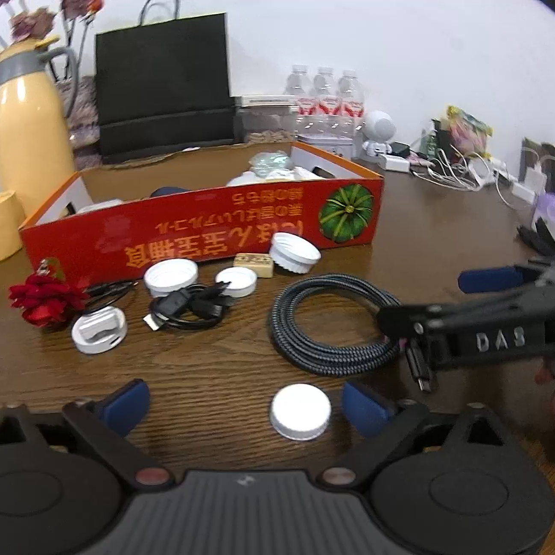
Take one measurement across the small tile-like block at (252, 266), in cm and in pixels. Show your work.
Physical size ~ 3.2 cm
Endpoints: (233, 266), (274, 266)
Size in the image = 274 - 233 = 41 px
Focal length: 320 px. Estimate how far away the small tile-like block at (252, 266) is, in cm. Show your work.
Depth = focal length * physical size / size in the image = 320 * 3.2 / 41 = 25.0 cm
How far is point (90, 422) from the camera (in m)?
0.080
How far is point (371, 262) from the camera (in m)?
0.276
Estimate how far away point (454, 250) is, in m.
0.299
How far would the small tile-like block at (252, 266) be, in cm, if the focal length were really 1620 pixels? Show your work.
Depth = focal length * physical size / size in the image = 1620 * 3.2 / 41 = 126.4 cm
